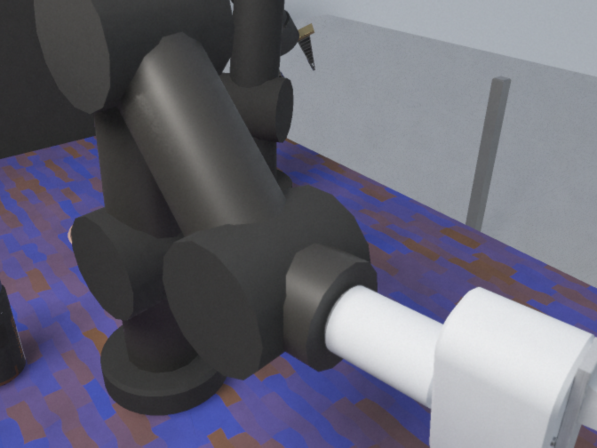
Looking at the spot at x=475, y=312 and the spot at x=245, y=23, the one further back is the spot at x=245, y=23.
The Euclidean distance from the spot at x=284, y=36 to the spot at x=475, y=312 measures 855 millimetres.
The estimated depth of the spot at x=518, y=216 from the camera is 2777 millimetres.
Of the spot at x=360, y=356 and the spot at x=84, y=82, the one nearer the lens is the spot at x=360, y=356.
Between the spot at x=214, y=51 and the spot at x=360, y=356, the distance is 260 millimetres.
